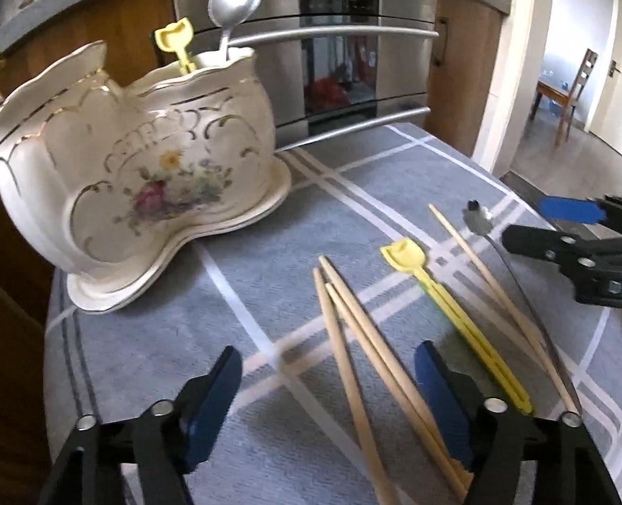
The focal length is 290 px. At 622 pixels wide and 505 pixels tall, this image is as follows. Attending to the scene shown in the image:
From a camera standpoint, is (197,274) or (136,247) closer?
(136,247)

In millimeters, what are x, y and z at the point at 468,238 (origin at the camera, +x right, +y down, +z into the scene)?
(114, -12, 190)

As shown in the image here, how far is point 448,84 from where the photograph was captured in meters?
0.69

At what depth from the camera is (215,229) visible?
6.95 inches

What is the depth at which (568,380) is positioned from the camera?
10.9cm

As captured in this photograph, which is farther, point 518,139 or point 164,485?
point 518,139

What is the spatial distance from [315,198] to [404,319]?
0.12m

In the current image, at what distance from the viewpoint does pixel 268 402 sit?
0.13m

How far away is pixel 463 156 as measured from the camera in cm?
26.7

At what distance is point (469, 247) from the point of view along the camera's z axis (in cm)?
18.1

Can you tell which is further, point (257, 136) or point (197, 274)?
point (197, 274)

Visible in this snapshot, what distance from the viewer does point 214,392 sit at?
0.08 m

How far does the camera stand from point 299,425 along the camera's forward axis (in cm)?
11.8

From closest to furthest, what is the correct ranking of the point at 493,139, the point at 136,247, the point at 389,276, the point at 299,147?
the point at 136,247, the point at 389,276, the point at 299,147, the point at 493,139

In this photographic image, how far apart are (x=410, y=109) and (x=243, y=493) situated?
799 mm

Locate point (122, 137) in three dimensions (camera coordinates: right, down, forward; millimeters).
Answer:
(-90, -56, 109)

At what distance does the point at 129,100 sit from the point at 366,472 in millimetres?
210

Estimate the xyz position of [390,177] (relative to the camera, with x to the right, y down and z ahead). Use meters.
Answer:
(0.068, -0.066, 0.240)

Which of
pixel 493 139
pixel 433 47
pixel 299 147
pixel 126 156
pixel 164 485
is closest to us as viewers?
pixel 164 485

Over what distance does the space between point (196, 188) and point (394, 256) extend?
0.12 m

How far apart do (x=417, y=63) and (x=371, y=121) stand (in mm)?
230

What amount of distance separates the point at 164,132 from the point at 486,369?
0.676 ft

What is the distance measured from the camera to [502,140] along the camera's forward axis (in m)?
0.90
